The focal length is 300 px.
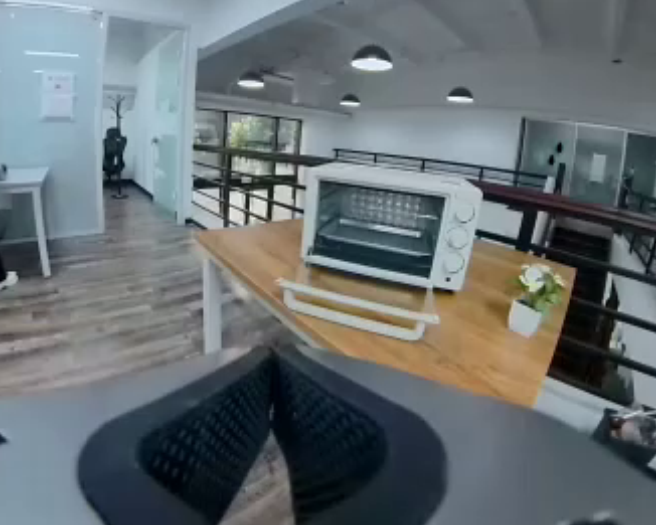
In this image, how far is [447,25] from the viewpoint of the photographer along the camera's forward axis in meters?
4.01

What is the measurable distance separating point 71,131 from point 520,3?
5953 mm

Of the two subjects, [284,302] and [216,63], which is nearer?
[284,302]

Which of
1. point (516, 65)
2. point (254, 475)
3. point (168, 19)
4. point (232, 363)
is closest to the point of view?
point (232, 363)

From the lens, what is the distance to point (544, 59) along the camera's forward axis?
418.8 centimetres

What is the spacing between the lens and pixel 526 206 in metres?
1.24

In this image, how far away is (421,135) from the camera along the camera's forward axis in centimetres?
613.2

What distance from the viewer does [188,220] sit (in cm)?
356.4

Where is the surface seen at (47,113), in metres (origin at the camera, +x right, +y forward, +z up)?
(-2.709, 1.943, 1.330)

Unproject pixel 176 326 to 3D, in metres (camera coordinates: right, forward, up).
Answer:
(-0.896, 1.708, -0.418)

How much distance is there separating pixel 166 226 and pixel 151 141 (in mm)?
1466

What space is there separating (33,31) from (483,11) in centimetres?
587.5

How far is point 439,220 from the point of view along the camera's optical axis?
2.475 ft

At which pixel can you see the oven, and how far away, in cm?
(393, 228), 100.4 cm

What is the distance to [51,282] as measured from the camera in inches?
69.39

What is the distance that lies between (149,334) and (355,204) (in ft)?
4.56

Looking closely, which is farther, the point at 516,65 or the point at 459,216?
the point at 516,65

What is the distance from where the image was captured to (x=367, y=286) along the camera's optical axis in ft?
2.61
